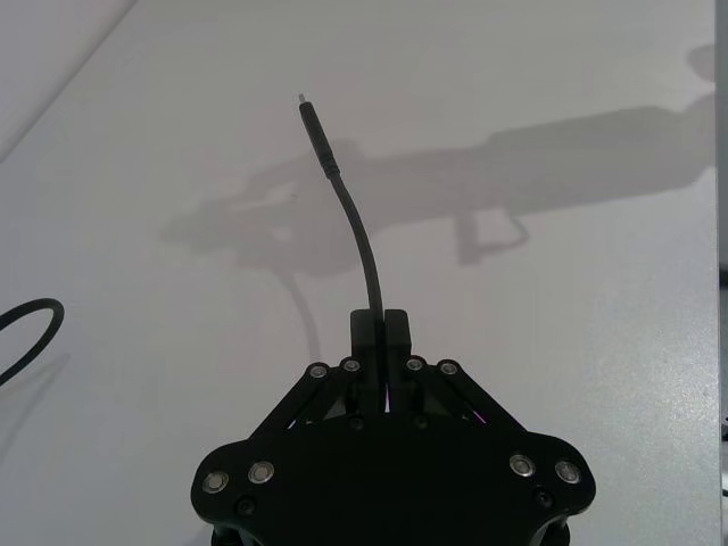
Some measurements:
Query: Find the distance between point column 697, row 437 and the camera. Give it in millimetres. Digits only.
Result: 196
Query: What depth would a depth sensor at the camera report for point column 327, row 404 in millimetres? Digits only.
Result: 134
Query: Depth reading at point column 365, row 100 in millimetres? Digits only.
Result: 339
Query: Which is nearer in depth, point column 557, row 98 or point column 369, row 325?
Result: point column 369, row 325
Query: Looking at this photo, is point column 100, row 196 or point column 458, row 521 farther from where the picture was taken?
Result: point column 100, row 196
Query: What's the distance between point column 100, row 196 and point column 557, row 98 in millimetres? Digits only.
Result: 337
